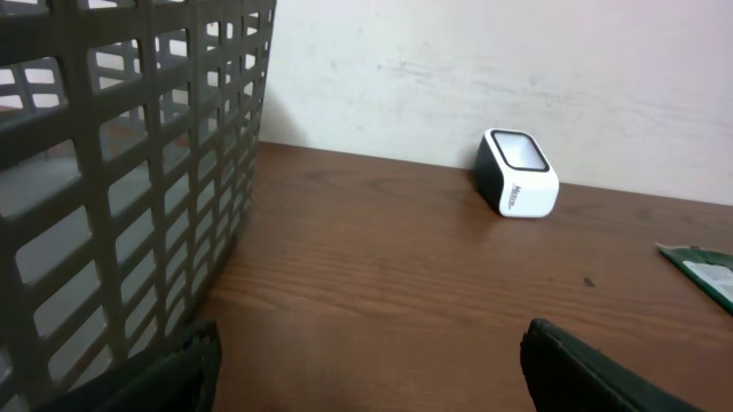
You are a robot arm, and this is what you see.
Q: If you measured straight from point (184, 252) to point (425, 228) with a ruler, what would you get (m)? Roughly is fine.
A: Somewhere around 0.30 m.
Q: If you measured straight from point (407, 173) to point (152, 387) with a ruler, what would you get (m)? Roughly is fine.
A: Somewhere around 0.54 m.
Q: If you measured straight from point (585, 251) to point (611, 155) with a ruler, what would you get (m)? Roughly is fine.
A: Somewhere around 0.27 m.
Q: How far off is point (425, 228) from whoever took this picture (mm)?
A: 463 mm.
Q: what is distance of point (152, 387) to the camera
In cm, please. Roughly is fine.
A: That's 7 cm.
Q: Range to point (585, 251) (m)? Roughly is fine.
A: The depth is 0.48 m.
